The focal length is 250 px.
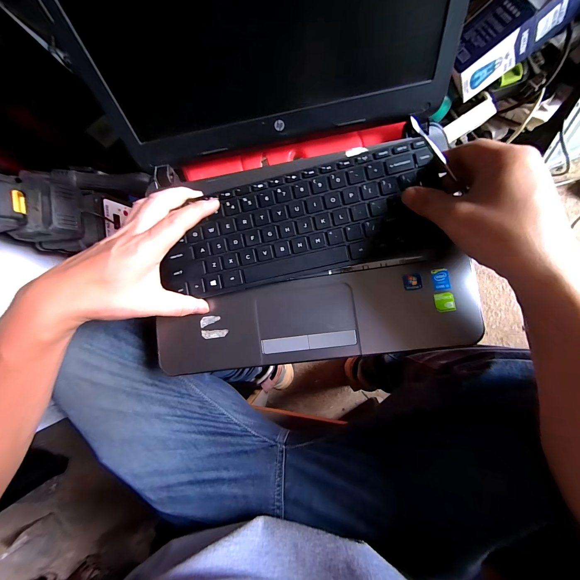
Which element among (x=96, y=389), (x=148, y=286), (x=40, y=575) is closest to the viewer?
(x=148, y=286)

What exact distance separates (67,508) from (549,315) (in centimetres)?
118.7

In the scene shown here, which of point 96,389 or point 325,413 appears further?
point 325,413

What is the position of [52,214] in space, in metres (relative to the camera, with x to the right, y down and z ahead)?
(-0.387, -0.123, 0.403)

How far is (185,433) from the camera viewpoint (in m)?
0.320

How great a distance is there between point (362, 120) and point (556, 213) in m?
0.695

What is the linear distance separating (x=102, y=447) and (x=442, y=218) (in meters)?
0.442

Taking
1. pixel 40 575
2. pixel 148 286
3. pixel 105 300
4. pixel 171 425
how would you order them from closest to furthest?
pixel 105 300 → pixel 148 286 → pixel 171 425 → pixel 40 575

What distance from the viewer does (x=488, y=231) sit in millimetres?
177

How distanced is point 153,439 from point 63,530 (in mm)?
811

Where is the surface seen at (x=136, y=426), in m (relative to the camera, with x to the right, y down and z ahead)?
(-0.190, 0.169, 0.306)

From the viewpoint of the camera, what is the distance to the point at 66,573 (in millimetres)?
677

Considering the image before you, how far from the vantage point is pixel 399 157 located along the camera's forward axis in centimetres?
24.1

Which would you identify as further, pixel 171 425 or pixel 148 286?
pixel 171 425

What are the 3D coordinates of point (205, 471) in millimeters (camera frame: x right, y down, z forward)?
(-109, 235, 320)

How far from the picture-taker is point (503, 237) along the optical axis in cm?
17.1

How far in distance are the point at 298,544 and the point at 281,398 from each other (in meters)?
0.480

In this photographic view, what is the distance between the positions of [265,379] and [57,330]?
16.39 inches

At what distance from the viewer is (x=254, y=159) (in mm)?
300

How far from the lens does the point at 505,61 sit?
0.424 meters

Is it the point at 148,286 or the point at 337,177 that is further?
the point at 337,177

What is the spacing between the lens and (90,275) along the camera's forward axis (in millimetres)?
200

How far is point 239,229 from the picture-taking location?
258 mm
